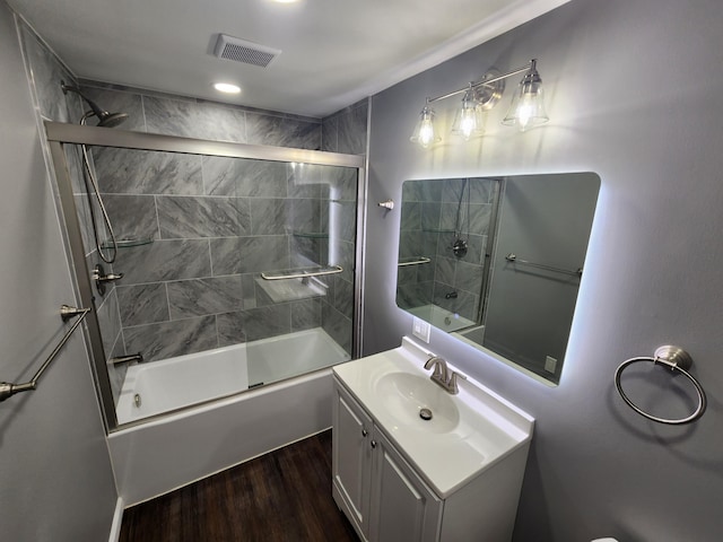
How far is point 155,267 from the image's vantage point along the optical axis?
2.24 metres

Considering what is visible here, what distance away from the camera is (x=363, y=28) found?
118cm

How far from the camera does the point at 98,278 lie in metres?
1.62

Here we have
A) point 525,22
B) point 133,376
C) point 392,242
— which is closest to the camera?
point 525,22

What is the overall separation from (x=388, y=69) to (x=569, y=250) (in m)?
1.27

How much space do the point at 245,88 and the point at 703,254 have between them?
227cm

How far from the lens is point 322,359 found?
2.36 m

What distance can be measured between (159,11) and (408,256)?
1.51 metres

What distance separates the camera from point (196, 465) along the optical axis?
5.74 ft

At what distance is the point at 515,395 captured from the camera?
1.20 meters

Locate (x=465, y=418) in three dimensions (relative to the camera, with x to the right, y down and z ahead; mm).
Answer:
(440, 621, 1238)

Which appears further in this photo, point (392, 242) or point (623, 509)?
point (392, 242)

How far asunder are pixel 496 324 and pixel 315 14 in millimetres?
1442

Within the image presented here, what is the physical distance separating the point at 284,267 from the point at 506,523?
1.95 meters

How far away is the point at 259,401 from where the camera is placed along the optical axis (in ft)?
6.21

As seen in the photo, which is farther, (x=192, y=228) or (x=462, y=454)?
(x=192, y=228)

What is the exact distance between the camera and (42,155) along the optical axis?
1146 mm

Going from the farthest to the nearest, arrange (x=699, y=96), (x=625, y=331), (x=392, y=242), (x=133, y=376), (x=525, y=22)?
1. (x=133, y=376)
2. (x=392, y=242)
3. (x=525, y=22)
4. (x=625, y=331)
5. (x=699, y=96)

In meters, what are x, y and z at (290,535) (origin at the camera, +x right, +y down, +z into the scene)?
(-0.36, 1.35, 1.50)

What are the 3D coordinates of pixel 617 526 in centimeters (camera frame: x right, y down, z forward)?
(80, 80, 92)

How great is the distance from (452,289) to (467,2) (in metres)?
1.16

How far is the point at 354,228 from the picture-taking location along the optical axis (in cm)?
217

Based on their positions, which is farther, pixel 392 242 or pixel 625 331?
pixel 392 242
